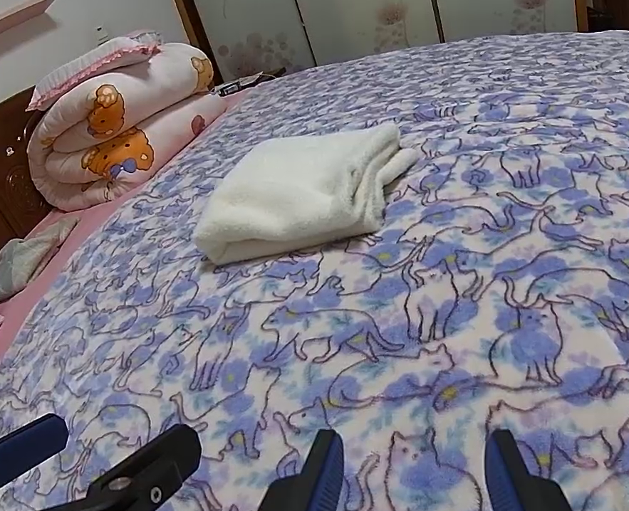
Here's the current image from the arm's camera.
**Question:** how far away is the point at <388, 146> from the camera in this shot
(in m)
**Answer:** 0.635

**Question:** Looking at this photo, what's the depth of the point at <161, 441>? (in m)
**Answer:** 0.133

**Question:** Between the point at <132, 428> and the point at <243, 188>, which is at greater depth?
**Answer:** point at <243, 188>

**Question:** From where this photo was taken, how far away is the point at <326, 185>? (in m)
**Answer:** 0.585

